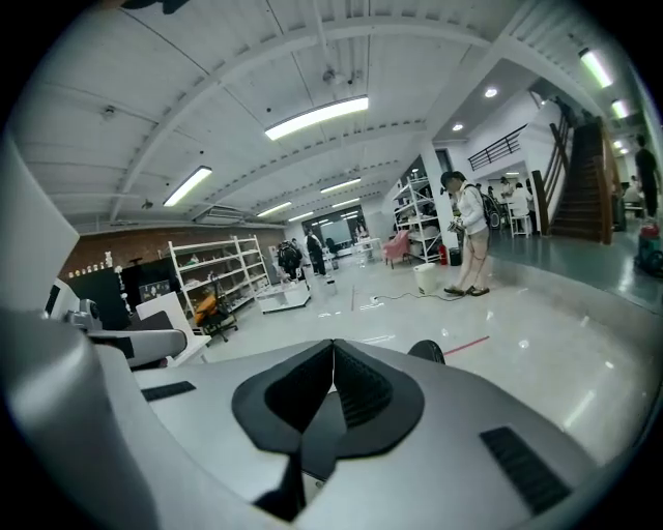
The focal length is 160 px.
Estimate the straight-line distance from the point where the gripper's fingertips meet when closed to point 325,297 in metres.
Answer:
3.134

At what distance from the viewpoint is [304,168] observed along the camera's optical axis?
3.407 meters

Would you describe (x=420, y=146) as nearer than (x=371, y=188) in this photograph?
Yes

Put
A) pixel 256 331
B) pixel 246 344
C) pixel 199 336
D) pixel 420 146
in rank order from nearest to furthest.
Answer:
pixel 199 336 → pixel 246 344 → pixel 256 331 → pixel 420 146

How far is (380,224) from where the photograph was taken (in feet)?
16.605

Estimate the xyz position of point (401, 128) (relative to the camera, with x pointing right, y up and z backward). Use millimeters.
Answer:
(1243, 2528, -2287)

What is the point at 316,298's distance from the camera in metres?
3.235

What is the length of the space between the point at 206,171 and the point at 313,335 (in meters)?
2.659

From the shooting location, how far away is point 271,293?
298.7 centimetres

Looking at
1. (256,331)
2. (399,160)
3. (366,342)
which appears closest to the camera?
(366,342)

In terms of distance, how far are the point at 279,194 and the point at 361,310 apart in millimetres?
4133

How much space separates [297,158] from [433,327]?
3.383m

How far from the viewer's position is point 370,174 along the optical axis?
4270 millimetres

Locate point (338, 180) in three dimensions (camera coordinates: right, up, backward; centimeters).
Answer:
(8.8, 251.2, -445.9)

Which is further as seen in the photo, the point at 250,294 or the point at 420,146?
the point at 250,294

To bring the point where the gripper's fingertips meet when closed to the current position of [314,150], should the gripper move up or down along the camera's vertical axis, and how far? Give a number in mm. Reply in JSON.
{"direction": "up", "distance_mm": 2155}

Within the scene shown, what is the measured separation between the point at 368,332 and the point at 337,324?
49.9 cm

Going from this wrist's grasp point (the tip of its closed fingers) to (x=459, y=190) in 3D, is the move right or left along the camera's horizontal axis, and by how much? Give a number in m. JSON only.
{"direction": "right", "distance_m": 1.439}

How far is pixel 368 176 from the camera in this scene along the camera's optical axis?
14.908ft

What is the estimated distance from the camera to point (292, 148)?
96.51 inches

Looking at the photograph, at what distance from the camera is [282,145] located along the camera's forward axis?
2.257 metres

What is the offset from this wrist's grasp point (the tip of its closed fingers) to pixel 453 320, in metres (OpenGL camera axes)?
(1.252, -0.555, -1.270)

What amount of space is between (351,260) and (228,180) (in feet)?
14.071

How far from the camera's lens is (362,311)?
2.213 m

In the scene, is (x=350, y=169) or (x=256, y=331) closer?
(x=256, y=331)

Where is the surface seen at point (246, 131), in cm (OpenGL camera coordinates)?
(-125.0, 183.8, -163.7)

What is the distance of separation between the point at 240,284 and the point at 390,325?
418.6 centimetres
